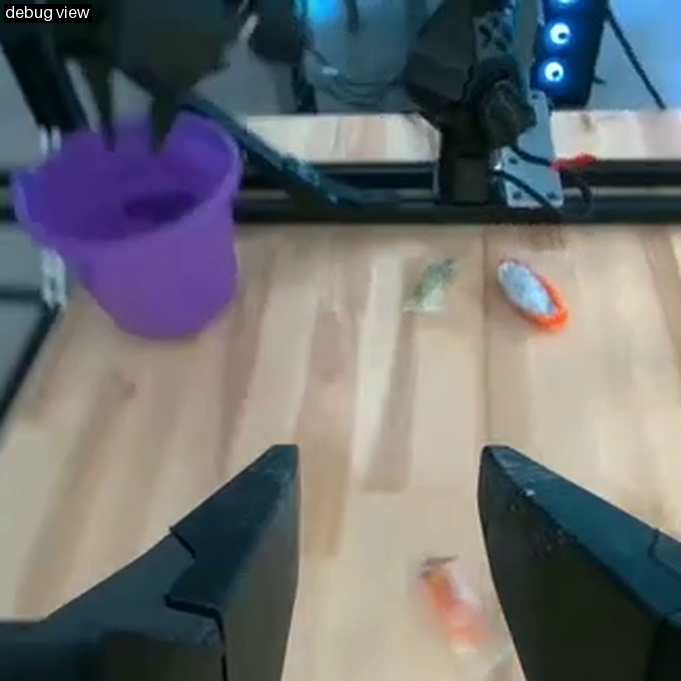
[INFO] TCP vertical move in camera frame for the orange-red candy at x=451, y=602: Down.
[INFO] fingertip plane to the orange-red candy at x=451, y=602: 0.240 metres.
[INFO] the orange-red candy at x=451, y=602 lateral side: Right.
